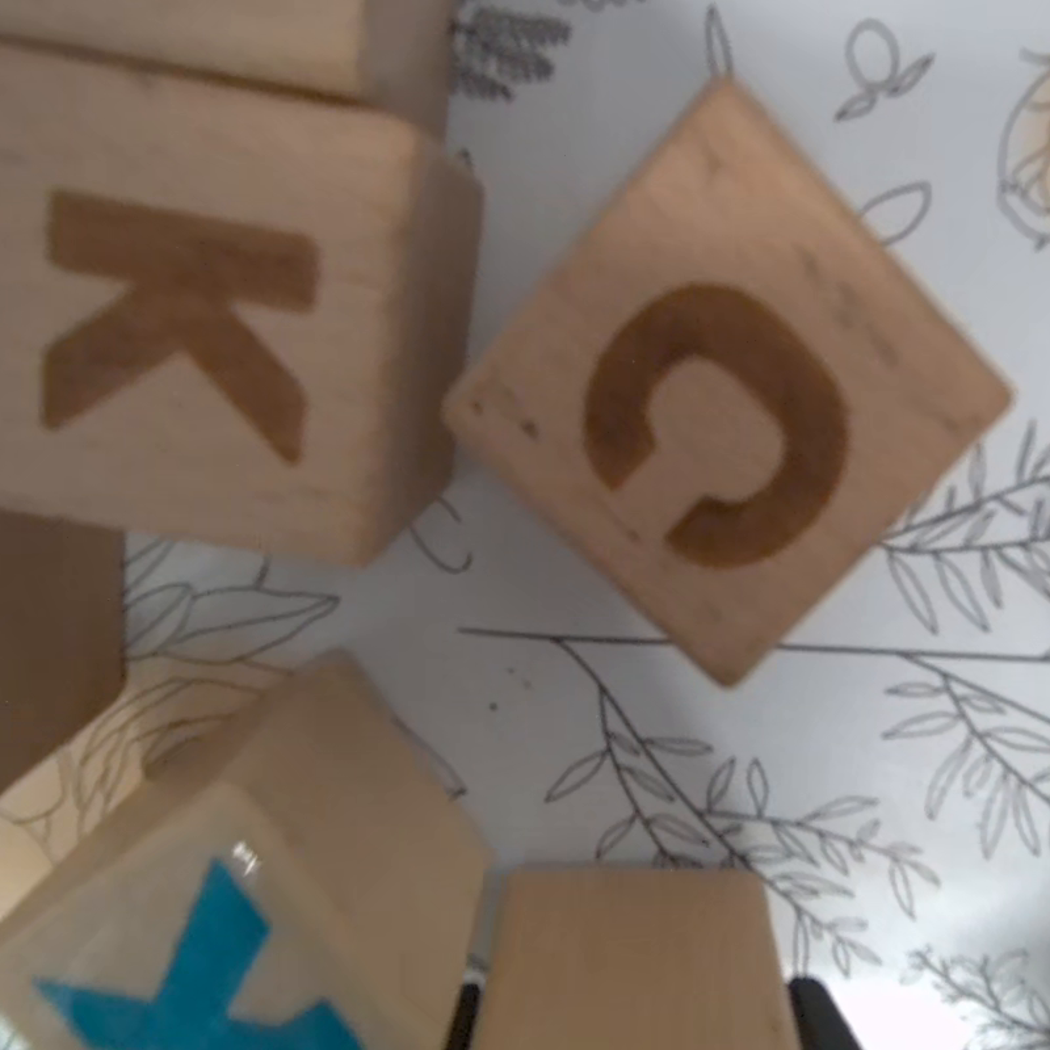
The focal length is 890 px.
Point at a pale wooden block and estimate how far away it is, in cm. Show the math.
Location: (219, 246)
Edges: (163, 532), (240, 89)
Size in pixels = sqrt((240 - 163)^2 + (532 - 89)^2) = 450 px
True size: about 2.9 cm
Depth = focal length * true size / size in pixels = 890 * 2.9 / 450 = 5.7 cm
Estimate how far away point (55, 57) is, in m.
0.058
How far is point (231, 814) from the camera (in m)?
0.071
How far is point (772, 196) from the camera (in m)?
0.060
